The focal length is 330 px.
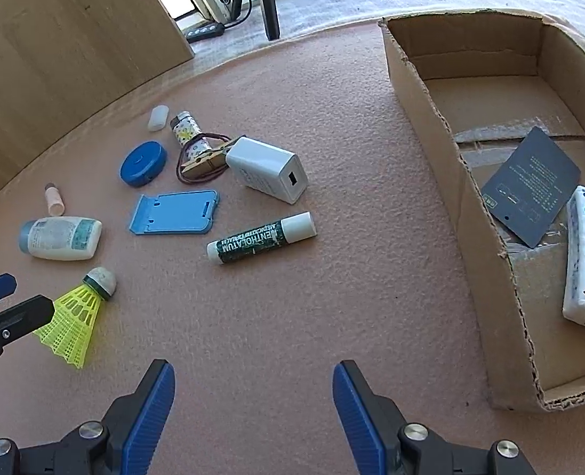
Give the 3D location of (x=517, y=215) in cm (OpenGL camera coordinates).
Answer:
(14.2, 1.9, -17.2)

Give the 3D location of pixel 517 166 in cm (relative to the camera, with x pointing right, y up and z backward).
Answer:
(15.7, 5.4, -18.7)

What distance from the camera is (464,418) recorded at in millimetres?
137

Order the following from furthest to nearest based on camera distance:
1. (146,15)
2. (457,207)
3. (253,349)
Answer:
(146,15)
(253,349)
(457,207)

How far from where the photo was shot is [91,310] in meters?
0.22

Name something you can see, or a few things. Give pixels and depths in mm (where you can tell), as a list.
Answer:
- cardboard box [438,88]: 239 mm
- dark card [531,186]

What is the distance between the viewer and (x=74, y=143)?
0.41 m

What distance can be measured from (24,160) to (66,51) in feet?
0.78

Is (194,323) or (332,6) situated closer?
(194,323)

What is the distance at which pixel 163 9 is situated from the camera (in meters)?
0.33

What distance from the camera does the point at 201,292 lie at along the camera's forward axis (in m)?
0.22

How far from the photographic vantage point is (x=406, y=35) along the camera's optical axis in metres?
0.21

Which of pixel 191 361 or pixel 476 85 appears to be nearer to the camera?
pixel 191 361

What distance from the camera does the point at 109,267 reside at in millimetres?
256

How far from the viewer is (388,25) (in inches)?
8.18

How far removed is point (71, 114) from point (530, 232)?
58.3 cm

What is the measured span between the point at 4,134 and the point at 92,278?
0.44 metres

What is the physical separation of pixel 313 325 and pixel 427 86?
216 millimetres
